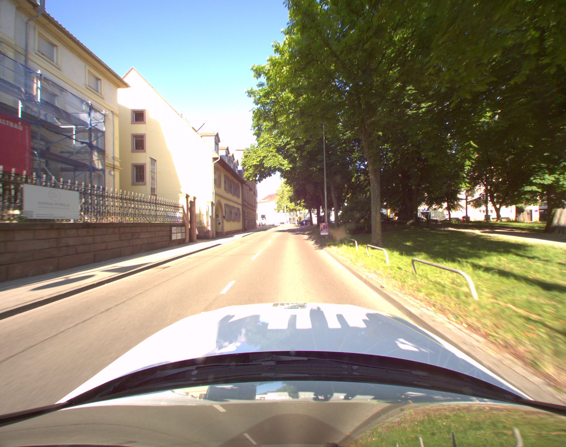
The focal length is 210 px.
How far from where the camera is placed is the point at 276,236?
21176 mm

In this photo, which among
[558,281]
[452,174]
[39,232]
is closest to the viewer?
[558,281]

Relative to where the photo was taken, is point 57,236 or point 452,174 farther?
point 452,174

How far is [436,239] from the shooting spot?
10098 mm

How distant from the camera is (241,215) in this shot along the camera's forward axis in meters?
33.3

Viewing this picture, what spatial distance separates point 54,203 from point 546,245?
16.5 metres

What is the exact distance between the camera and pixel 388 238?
39.4 feet

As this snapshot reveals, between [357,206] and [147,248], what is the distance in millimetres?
14376

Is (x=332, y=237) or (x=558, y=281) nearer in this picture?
(x=558, y=281)

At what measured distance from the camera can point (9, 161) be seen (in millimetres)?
7384

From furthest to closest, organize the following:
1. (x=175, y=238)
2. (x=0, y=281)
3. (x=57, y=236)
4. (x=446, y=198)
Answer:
(x=446, y=198), (x=175, y=238), (x=57, y=236), (x=0, y=281)

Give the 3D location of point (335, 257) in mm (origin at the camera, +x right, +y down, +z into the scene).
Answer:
(1930, 1389, 8427)

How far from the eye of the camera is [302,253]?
392 inches

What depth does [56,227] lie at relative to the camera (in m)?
6.55

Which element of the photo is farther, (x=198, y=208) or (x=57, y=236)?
(x=198, y=208)

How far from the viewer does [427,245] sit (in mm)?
9092

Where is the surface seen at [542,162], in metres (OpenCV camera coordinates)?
(12.50, -2.86, 10.35)

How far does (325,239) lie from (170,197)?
15404mm

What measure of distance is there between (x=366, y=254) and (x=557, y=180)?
10.2 m

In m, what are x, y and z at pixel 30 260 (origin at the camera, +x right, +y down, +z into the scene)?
(-7.25, 1.06, 5.99)

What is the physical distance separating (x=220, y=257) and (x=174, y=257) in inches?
85.1

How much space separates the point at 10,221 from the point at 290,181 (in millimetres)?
23354

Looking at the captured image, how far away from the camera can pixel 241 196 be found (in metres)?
33.6
